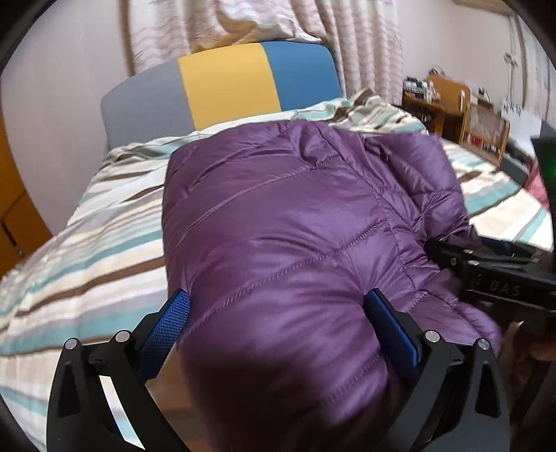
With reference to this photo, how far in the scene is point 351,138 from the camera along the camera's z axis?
0.617 ft

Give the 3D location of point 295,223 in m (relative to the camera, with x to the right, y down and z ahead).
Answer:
(0.010, -0.005, 0.119)

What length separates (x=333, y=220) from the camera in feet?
0.412

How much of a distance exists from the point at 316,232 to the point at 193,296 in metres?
0.075

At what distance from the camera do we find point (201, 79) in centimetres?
66.9

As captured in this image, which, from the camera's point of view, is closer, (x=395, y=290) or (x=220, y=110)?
(x=395, y=290)

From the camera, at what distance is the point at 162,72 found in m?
0.600

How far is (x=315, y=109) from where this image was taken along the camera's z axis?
0.864 meters

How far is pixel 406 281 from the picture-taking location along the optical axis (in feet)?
0.408

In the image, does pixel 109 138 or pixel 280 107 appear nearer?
pixel 109 138

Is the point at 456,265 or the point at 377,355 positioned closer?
the point at 377,355

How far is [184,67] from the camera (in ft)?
2.052

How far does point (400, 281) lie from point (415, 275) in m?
0.016

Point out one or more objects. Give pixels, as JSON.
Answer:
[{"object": "striped bed cover", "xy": [87, 243]}]

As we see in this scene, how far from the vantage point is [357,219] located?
13.1 cm

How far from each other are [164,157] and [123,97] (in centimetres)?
41.7

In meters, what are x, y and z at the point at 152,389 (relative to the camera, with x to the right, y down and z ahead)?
(-0.098, 0.122, 0.111)

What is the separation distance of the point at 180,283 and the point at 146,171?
584mm
